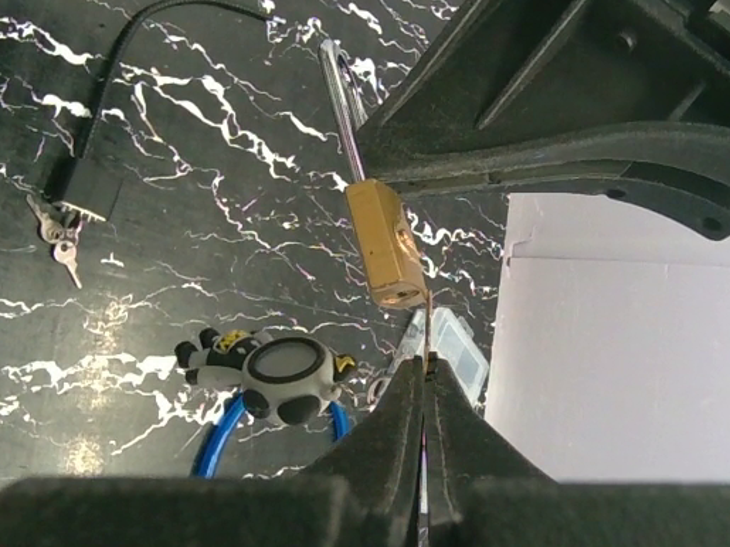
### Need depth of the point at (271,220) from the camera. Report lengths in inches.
21.7 inches, roughly.

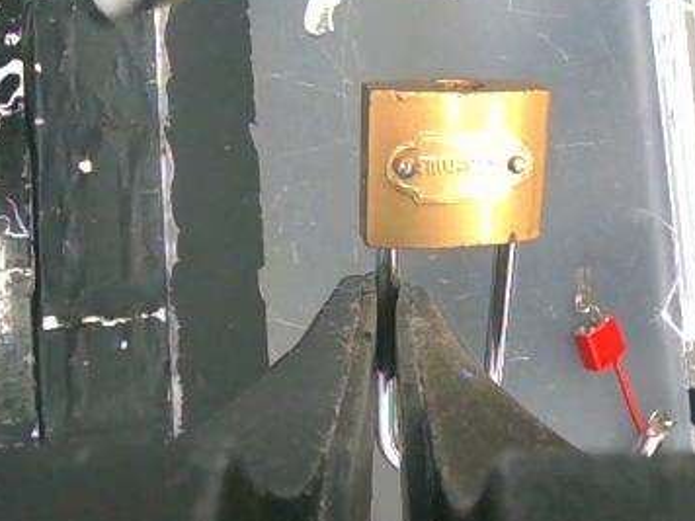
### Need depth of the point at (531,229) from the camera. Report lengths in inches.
5.4 inches, roughly.

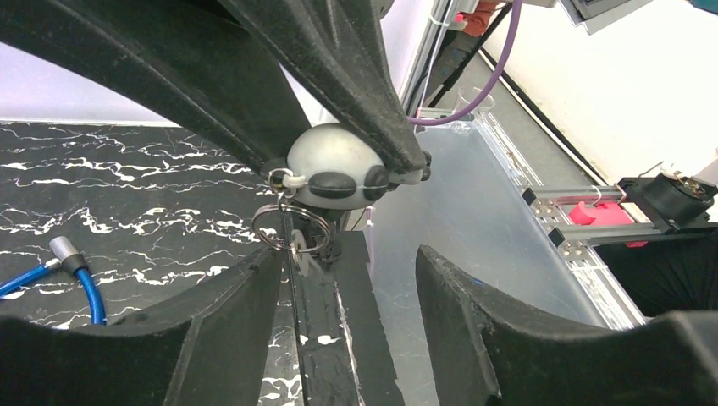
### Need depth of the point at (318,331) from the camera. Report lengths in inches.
19.5 inches, roughly.

